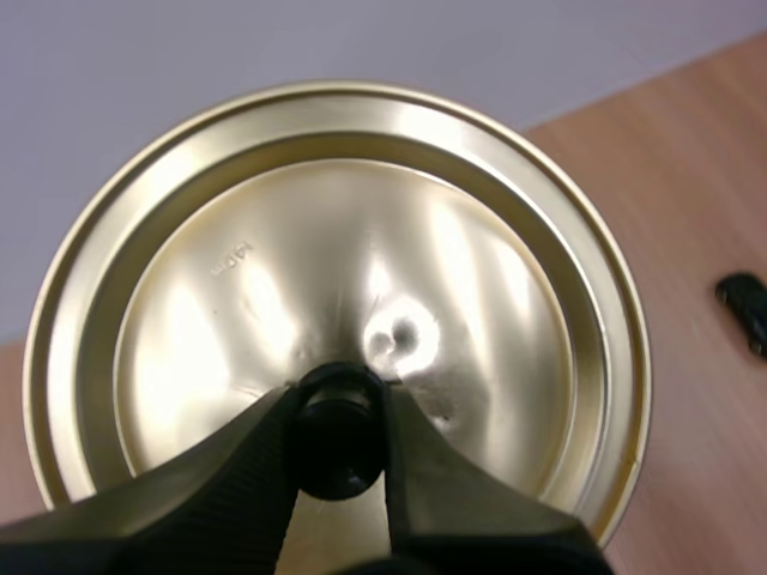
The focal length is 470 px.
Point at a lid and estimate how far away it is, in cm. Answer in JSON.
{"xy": [309, 227], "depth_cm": 16.1}
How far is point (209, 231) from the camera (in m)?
0.161
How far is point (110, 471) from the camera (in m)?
0.149
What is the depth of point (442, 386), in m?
0.161
